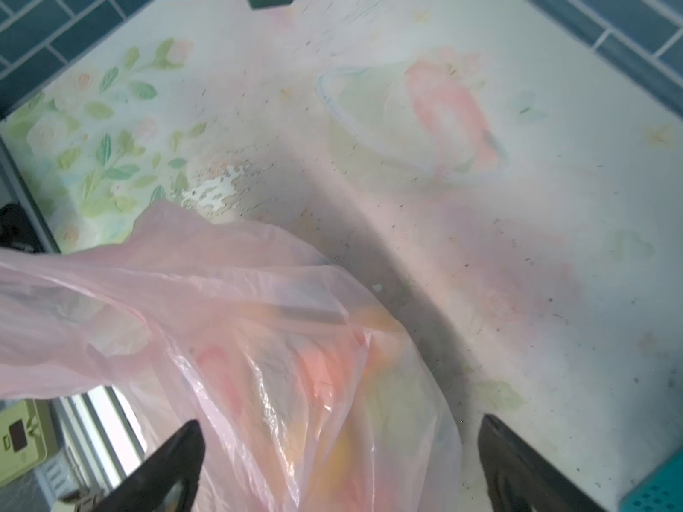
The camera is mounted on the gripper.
Find the depth of the spot at 566,143. Round it. Write numbers in words. Answer: thirty-seven centimetres
Please estimate how far the spot at 569,154 lies from the spot at 29,147. Round it. Write numbers in words. Answer: seventy-six centimetres
Report the depth value at the spot at 222,59. Round it. Write numbers in words. Answer: forty-four centimetres
How far does the spot at 569,154 lie from the point of view of this shot? Round it. Write numbers in words. Answer: thirty-six centimetres
Distance from the spot at 154,160 to the spot at 222,59? Round it. Write numbers in words. Answer: eighteen centimetres
How far does the spot at 29,147 lie from the point of view of this shot? Round it. Write numbers in words. Answer: forty-three centimetres
